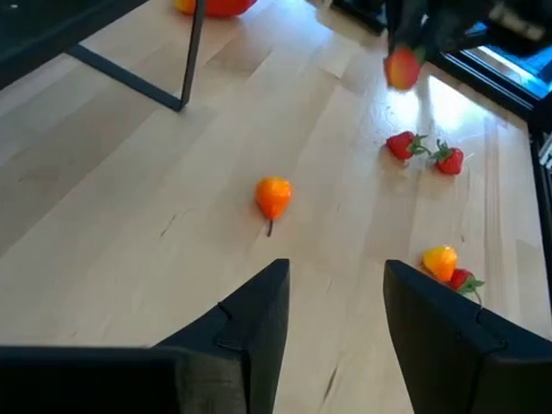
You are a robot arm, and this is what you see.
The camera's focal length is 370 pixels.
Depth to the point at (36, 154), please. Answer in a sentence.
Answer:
In camera coordinates, the point at (36, 154) has a depth of 296 mm.
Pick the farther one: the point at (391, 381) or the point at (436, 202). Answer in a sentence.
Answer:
Looking at the point at (391, 381) and the point at (436, 202), the one further back is the point at (436, 202).
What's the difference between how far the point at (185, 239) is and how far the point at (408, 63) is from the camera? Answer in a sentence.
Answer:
Along the optical axis, the point at (185, 239) is offset behind the point at (408, 63) by 62 mm.
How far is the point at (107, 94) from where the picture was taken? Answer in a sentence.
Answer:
The distance from the camera to the point at (107, 94) is 352 mm.
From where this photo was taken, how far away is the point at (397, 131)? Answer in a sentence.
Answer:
The camera depth at the point at (397, 131) is 476 mm.
